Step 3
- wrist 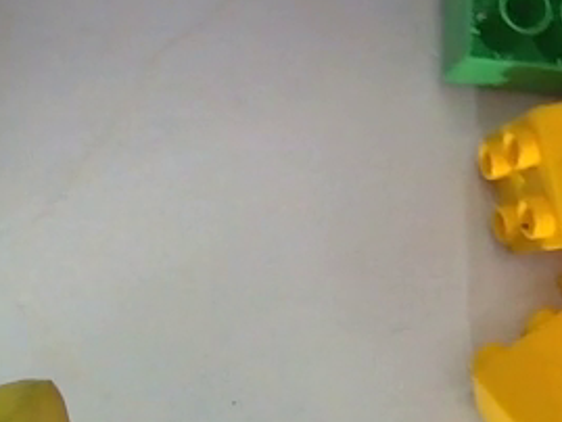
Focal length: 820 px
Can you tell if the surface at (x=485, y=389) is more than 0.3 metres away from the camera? No
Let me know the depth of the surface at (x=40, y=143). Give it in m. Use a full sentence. From the lens, the surface at (x=40, y=143) is about 0.195 metres away.
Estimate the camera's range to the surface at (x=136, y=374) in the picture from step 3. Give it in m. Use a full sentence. The camera is separated from the surface at (x=136, y=374) in the picture from step 3 by 0.193 metres.
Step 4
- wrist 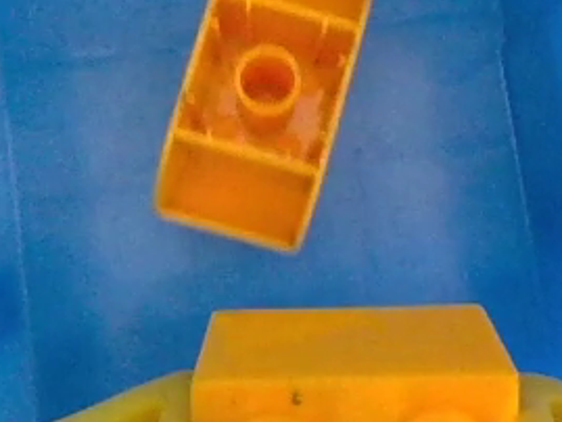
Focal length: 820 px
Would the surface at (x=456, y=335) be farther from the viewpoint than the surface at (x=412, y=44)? No
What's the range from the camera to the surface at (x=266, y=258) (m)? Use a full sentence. Seen from the camera, the surface at (x=266, y=258) lies at a depth of 0.204 metres.
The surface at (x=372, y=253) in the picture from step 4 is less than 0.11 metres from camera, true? No
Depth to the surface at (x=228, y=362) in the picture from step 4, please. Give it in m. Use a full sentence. The z-distance from the camera to the surface at (x=228, y=362) in the picture from step 4 is 0.084 metres.
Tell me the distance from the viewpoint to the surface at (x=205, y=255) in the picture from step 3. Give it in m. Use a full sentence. Judging by eye, the surface at (x=205, y=255) in the picture from step 3 is 0.197 metres from the camera.
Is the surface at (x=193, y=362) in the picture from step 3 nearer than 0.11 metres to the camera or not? No
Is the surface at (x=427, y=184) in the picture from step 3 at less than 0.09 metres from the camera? No
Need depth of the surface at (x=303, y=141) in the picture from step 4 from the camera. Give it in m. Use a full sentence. The camera depth at the surface at (x=303, y=141) in the picture from step 4 is 0.171 metres.
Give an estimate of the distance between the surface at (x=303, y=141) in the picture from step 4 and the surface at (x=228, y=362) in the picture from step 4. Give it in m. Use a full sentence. Going straight from the surface at (x=303, y=141) in the picture from step 4 to the surface at (x=228, y=362) in the picture from step 4 covers 0.093 metres.
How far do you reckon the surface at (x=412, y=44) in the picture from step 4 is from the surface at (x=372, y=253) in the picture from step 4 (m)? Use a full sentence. Between the surface at (x=412, y=44) in the picture from step 4 and the surface at (x=372, y=253) in the picture from step 4, the distance is 0.054 metres.
